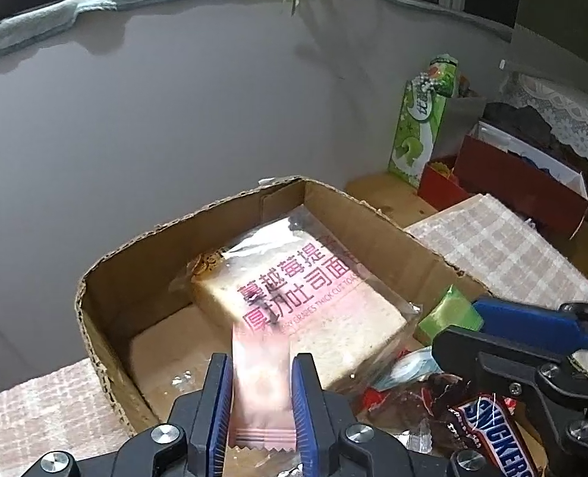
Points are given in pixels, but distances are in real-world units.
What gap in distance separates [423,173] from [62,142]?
706mm

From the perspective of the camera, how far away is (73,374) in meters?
0.177

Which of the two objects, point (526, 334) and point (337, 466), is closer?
point (337, 466)

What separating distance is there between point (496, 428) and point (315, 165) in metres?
0.665

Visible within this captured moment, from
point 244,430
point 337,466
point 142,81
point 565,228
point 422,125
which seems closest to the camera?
point 337,466

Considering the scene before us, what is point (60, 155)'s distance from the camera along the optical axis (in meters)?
0.440

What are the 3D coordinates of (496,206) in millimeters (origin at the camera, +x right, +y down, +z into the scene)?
(218, -38, 349)

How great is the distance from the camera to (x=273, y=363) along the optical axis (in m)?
0.114

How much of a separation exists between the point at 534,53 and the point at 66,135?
49.09 inches

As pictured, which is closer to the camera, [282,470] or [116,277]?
[282,470]

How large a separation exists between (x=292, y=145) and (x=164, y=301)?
52.3 centimetres

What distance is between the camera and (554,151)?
2.487 ft

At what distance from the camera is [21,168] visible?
40.9 cm

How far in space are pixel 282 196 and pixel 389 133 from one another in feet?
2.184

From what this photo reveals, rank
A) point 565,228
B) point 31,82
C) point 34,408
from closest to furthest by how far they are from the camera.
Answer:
1. point 34,408
2. point 31,82
3. point 565,228

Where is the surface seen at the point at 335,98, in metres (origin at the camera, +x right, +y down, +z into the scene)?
(0.082, -0.271, 0.671)

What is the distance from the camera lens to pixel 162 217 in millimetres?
600

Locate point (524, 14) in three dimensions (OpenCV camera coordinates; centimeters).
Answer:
(65.8, -64.2, 73.4)

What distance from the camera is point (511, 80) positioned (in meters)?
0.945

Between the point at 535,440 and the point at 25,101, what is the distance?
0.622 m

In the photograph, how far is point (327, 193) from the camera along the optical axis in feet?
0.767

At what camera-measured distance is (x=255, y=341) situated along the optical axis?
0.119 metres

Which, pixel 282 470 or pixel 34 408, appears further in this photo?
pixel 34 408
